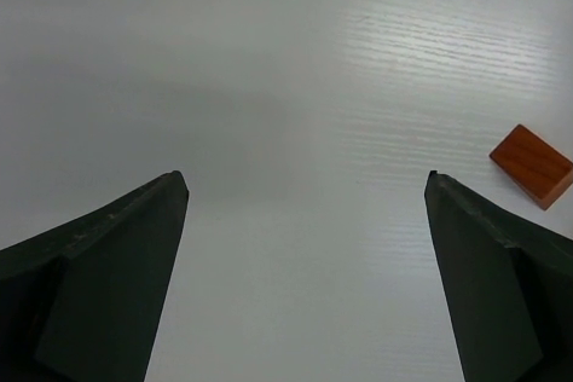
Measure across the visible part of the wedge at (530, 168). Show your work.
Actual size ~ 3.0 cm
Endpoints: (517, 182), (552, 147)
Size in the image = sqrt((552 - 517)**2 + (182 - 147)**2) = 49 px
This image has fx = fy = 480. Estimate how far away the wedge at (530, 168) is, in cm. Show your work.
Depth = focal length * actual size / size in the image = 480 * 3.0 / 49 = 29.4 cm
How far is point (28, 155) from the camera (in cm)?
27.9
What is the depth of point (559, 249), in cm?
8.3
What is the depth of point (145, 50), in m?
0.274
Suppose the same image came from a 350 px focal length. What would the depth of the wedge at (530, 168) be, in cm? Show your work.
Depth = focal length * actual size / size in the image = 350 * 3.0 / 49 = 21.4 cm
